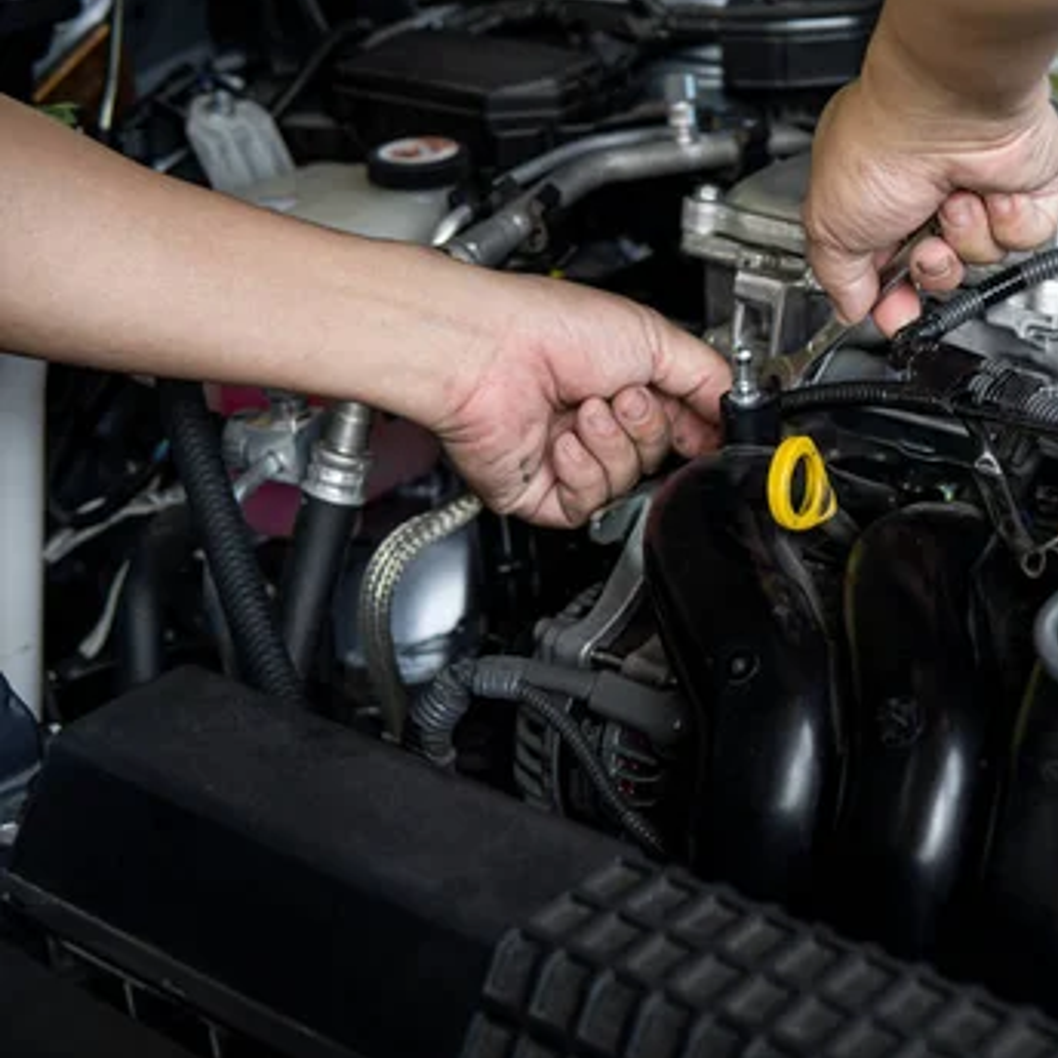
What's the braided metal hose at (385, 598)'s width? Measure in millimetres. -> about 14 millimetres
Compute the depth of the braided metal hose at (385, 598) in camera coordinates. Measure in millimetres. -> about 1193 millimetres
